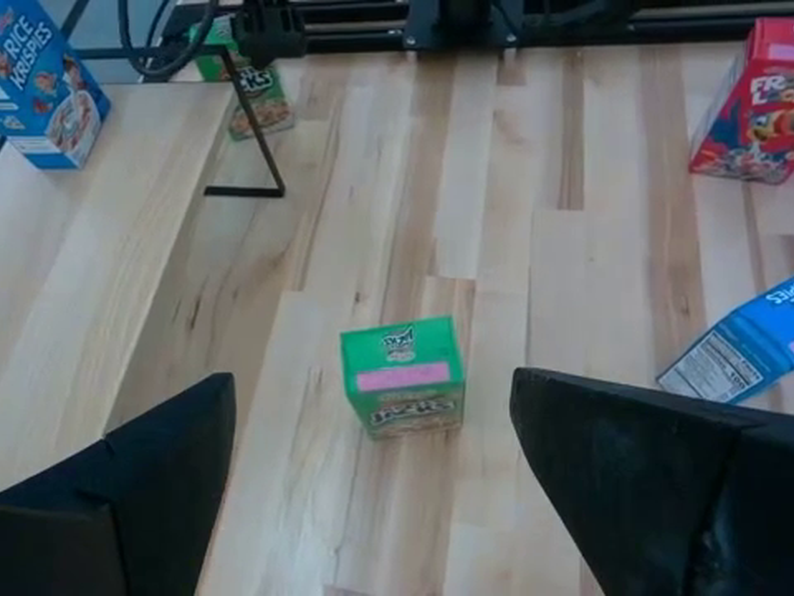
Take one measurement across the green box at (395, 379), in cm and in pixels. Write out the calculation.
Real span ≈ 7.0 cm
Edges: (347, 387), (463, 370)
Apparent span = √((463 − 347)² + (387 − 370)²) = 117 px
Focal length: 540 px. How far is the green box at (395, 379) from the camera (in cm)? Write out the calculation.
Distance from the camera = focal length × real span ÷ apparent span = 540 × 7.0 ÷ 117 = 32.3 cm
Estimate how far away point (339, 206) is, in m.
0.54
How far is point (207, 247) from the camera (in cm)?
55.3
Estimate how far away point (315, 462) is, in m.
0.43
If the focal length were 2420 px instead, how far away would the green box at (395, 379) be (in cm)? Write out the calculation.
Distance from the camera = focal length × real span ÷ apparent span = 2420 × 7.0 ÷ 117 = 144.8 cm
